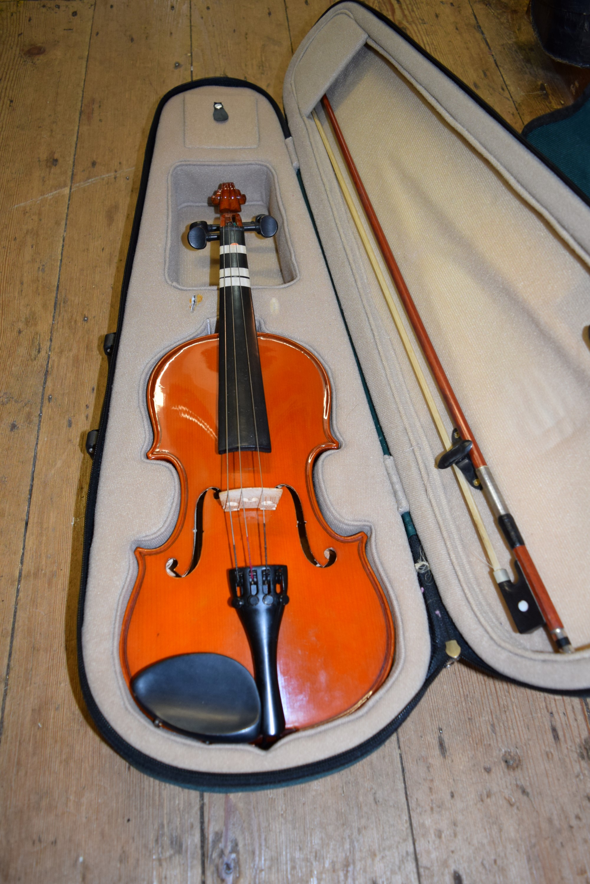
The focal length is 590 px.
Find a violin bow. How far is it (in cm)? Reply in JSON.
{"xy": [463, 430], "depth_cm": 52.4}
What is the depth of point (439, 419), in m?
0.547
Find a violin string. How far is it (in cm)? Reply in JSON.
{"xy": [237, 399], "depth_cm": 53.1}
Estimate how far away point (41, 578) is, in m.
0.598
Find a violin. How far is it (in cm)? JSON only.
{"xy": [247, 536], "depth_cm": 47.8}
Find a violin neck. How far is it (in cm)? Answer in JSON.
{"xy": [239, 353], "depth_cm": 55.5}
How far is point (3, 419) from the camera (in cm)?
67.5
